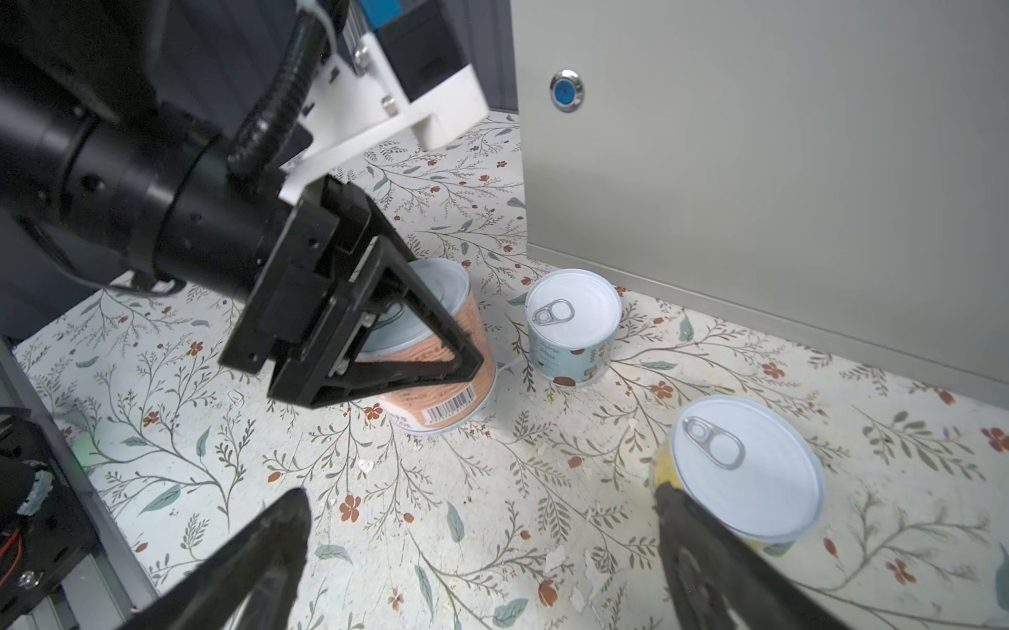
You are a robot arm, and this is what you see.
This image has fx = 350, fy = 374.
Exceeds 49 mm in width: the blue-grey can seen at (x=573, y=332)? Yes
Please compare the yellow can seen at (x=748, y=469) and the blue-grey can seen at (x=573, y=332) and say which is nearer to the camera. I'd say the yellow can.
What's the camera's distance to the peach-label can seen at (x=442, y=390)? Maybe 181 mm.
